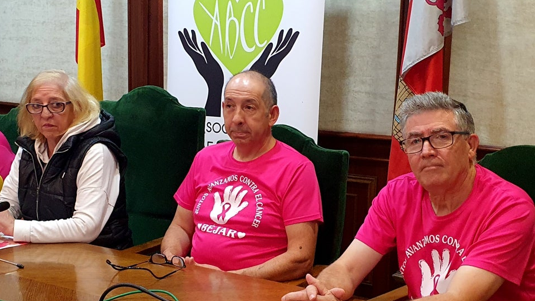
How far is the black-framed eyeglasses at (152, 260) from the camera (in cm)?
191.0
